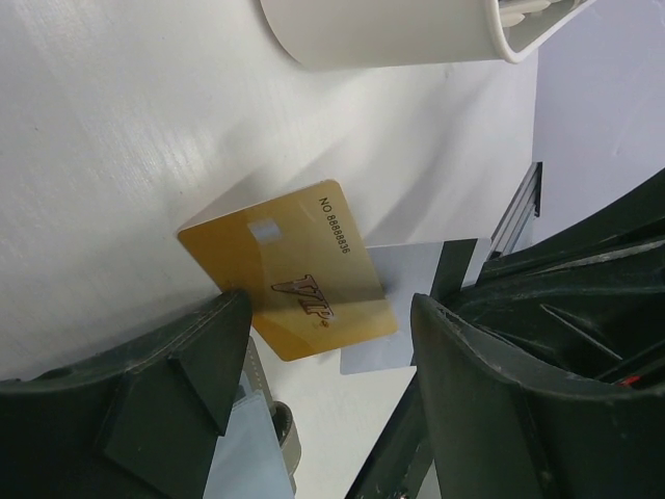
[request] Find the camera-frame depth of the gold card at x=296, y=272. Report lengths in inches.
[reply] Depth: 5.5 inches.
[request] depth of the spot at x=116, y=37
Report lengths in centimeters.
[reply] Roughly 10.2 centimeters.
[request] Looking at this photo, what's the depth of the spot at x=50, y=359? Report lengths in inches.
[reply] About 4.1 inches.
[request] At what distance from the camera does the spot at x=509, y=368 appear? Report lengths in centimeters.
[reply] It's roughly 7.8 centimeters from the lens.
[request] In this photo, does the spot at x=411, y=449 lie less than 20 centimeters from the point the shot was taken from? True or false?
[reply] False
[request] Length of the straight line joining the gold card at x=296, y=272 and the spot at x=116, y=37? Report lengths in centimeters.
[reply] Straight line: 8.4 centimeters.
